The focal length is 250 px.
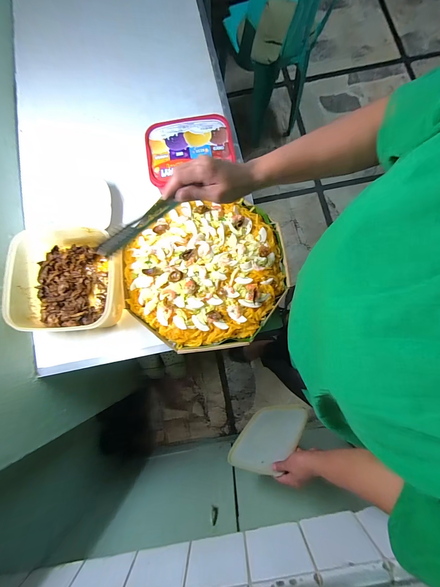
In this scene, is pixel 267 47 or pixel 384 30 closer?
pixel 267 47

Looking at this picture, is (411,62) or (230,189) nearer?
(230,189)

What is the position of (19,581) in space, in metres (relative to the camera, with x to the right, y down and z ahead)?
(-0.392, 0.560, 0.462)

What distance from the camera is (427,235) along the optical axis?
7.01 inches

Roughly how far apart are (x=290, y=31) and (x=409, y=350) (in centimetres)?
131.0

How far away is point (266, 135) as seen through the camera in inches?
56.87

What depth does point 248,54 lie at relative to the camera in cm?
102.7

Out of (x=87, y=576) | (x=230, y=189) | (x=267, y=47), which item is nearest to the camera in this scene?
(x=230, y=189)

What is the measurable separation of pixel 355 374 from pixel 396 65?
2.061 m

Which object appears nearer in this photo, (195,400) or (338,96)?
(195,400)

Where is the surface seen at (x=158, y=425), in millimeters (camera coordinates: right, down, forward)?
(-299, 638, 1165)

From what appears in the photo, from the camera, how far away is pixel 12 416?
1.522ft

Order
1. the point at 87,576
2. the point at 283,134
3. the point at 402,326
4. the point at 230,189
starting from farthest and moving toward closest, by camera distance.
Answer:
the point at 283,134 > the point at 87,576 > the point at 230,189 > the point at 402,326

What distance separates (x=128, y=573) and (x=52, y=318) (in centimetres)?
50.8

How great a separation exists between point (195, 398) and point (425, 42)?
2.387m

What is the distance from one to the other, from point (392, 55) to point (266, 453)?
2172 mm

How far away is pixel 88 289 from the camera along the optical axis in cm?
56.0

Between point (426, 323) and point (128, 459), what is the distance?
1245 mm

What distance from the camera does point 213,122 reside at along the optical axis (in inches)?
22.31

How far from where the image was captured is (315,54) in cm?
149.7

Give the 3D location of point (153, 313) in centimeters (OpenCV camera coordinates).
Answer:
(-14.4, 4.3, 51.8)

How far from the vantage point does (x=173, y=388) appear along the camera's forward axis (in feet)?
3.968

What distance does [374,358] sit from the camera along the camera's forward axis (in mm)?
185
